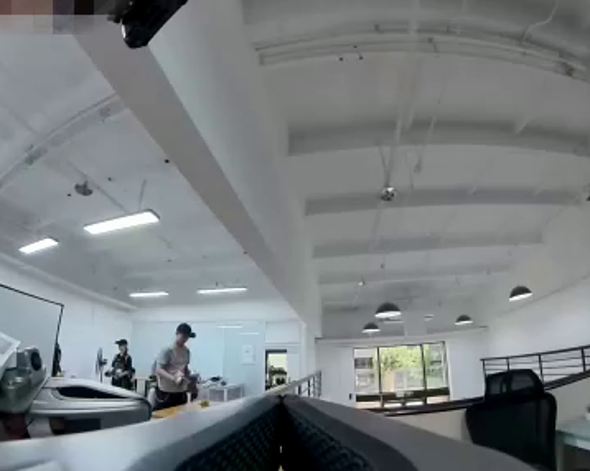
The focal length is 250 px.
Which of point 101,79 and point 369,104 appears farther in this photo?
point 369,104

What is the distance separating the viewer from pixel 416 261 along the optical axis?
18.815 ft

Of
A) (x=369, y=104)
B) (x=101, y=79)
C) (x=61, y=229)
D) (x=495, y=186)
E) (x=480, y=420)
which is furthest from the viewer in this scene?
(x=61, y=229)

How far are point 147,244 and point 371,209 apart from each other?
455.2 centimetres

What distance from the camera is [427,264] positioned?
5.856 m

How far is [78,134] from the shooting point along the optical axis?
218.8 centimetres

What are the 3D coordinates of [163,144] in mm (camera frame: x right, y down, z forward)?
(-588, -435, 1055)

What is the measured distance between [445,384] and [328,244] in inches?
200.49

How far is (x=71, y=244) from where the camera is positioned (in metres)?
4.649

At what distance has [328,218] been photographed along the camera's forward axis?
4440 mm

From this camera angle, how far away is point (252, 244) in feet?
6.426

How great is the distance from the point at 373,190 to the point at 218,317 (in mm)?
4805

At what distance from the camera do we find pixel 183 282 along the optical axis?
21.113ft

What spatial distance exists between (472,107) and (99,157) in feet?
14.904

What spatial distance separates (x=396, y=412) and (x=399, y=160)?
304.9cm

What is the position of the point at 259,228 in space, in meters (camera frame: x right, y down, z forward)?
(-0.257, -0.058, 1.812)

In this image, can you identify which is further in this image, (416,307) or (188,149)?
(416,307)

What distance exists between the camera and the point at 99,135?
8.199 feet

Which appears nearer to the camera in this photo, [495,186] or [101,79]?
[101,79]

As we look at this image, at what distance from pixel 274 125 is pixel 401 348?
6.430m

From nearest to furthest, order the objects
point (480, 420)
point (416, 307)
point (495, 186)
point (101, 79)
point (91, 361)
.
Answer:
point (480, 420) → point (101, 79) → point (495, 186) → point (91, 361) → point (416, 307)

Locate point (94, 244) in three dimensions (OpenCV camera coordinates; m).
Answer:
(-4.515, 0.040, 4.728)

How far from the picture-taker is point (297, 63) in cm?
188.2
